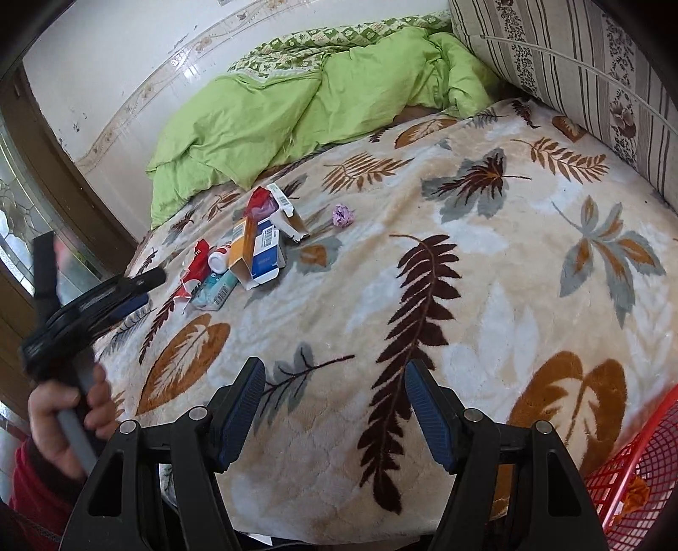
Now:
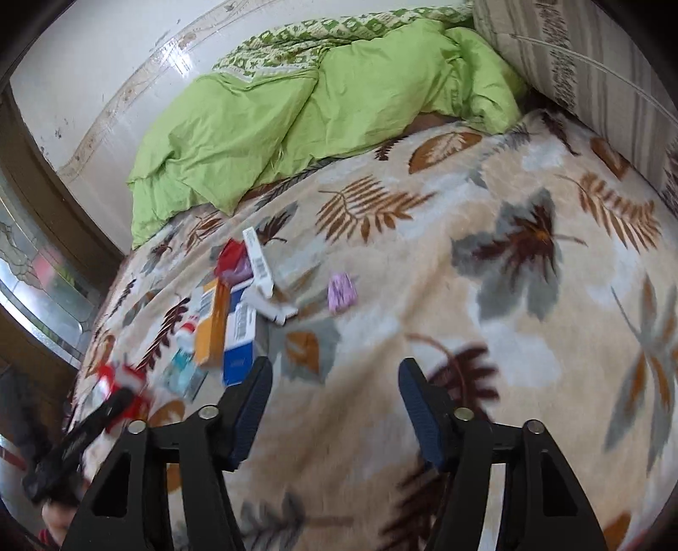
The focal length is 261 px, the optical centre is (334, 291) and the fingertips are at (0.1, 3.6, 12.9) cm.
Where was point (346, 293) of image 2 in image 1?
[345, 214]
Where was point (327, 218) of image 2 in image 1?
[331, 180]
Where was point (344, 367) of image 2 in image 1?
[344, 257]
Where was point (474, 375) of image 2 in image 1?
[438, 248]
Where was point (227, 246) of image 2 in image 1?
[255, 192]
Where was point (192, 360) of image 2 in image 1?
[223, 274]
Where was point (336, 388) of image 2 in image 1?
[339, 270]
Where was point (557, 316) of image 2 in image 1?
[502, 216]
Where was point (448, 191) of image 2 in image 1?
[421, 153]
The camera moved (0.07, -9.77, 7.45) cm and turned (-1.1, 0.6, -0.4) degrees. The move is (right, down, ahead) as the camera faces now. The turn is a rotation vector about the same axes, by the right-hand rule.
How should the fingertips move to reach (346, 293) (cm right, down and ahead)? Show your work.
In image 1: (345, 214)
Lens distortion: small
Corrected for the turn = (345, 214) rotated by (1.1, -0.6, 0.4) degrees = (343, 209)
Disparity in y = 209 − 293 = -84 px
Pixels from centre = 209 − 291 = -82 px
Depth = (focal length × move down − pixels from centre × move ahead) ÷ disparity = (261 × (-9.77) − (-82) × 7.45) ÷ (-84) = (-2549.97 − (-610.9)) ÷ (-84) = -1939.07 ÷ (-84) = 23.1 cm
Right of the camera = (x − centre x) × depth ÷ focal length = (346 − 334) × 23.1 ÷ 261 = 1.1 cm
Down from the camera = (y − centre y) × depth ÷ focal length = (293 − 291) × 23.1 ÷ 261 = 0.2 cm
Offset = (right, down, depth) − fingertips = (1.1, 0.2, 23.1) − (0.1, 3.6, 12.9) = (1.0, -3.4, 10.2) cm
Would closing now pinch that exact spot? no
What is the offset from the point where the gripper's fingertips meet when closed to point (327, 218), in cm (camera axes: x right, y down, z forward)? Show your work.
In image 1: (331, 180)
Lens distortion: too large to triangulate
Depth ≈ 33.2 cm
Right of the camera ≈ -0.9 cm
Down from the camera ≈ -9.7 cm
Offset = (right, down, depth) − fingertips = (-0.9, -9.7, 33.2) − (0.1, 3.6, 12.9) = (-1.0, -13.3, 20.3) cm
Would closing now pinch that exact spot? no
